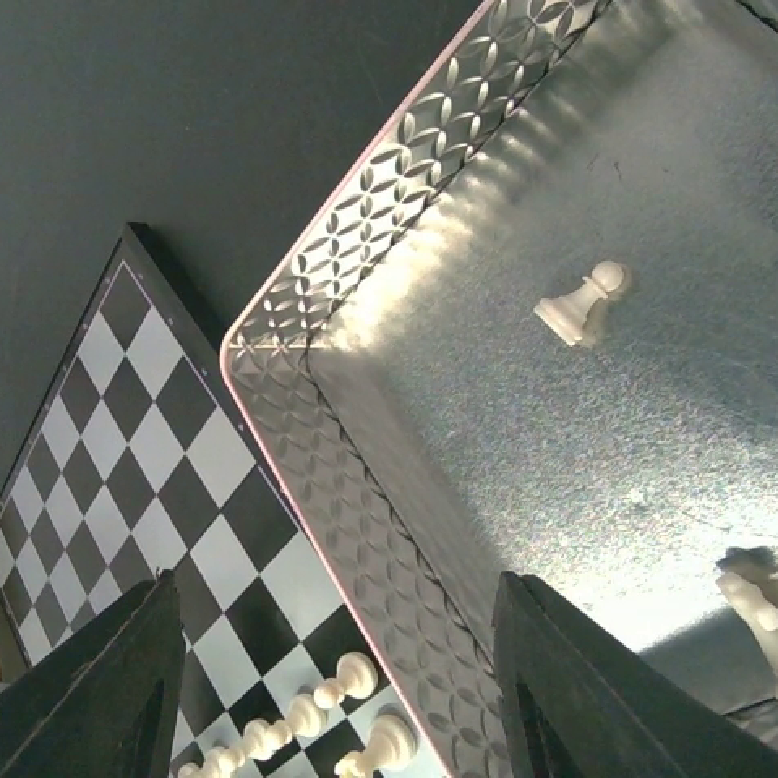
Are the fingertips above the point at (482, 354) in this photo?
No.
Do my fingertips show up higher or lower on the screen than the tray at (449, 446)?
The fingertips are lower in the photo.
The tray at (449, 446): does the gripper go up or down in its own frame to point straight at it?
The gripper should go down.
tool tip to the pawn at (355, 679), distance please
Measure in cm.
14.1 cm away.
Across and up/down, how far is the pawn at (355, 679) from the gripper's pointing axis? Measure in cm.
Move 0.8 cm to the right and 11.5 cm down.
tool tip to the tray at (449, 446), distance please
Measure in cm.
12.5 cm away.
